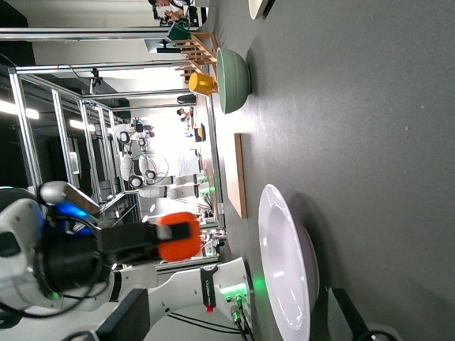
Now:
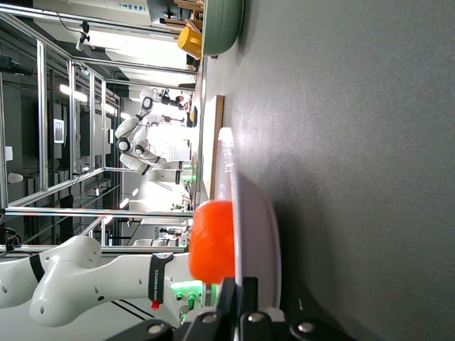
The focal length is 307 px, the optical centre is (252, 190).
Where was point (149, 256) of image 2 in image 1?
[198, 270]
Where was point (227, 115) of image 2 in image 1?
[246, 149]
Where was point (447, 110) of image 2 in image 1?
[367, 207]
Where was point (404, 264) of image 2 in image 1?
[363, 264]
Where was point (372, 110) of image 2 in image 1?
[343, 195]
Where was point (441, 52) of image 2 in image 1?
[362, 184]
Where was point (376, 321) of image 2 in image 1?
[358, 289]
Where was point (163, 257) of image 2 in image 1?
[209, 269]
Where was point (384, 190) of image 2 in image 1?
[352, 232]
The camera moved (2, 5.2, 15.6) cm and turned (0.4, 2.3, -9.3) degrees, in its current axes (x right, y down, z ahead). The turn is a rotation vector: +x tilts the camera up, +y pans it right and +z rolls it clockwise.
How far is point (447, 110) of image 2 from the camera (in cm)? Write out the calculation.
Same point in image 1: (367, 207)
Lens distortion: small
With the camera's turn undone = (367, 207) rotated by (-0.4, -2.3, 9.3) degrees = (349, 226)
Disparity in y = 226 - 110 = 116 px
Pixels from centre = 226 - 190 = 36 px
Depth = (focal length · move down - pixels from centre · move ahead) / disparity = (307 · 5.2 - 36 · 15.6) / 116 = (1596.4 - 561.6) / 116 = 1034.8 / 116 = 8.9 cm
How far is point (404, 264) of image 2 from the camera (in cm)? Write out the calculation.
Same point in image 1: (363, 264)
Lens distortion: small
With the camera's turn undone = (363, 264) rotated by (-0.4, -2.3, 9.3) degrees = (336, 281)
Disparity in x = 336 - 404 = -68 px
Pixels from centre = 336 - 252 = 84 px
Depth = (focal length · move right - pixels from centre · move ahead) / disparity = (307 · 2 - 84 · 15.6) / (-68) = (614 - 1310.4) / (-68) = -696.4 / (-68) = 10.2 cm
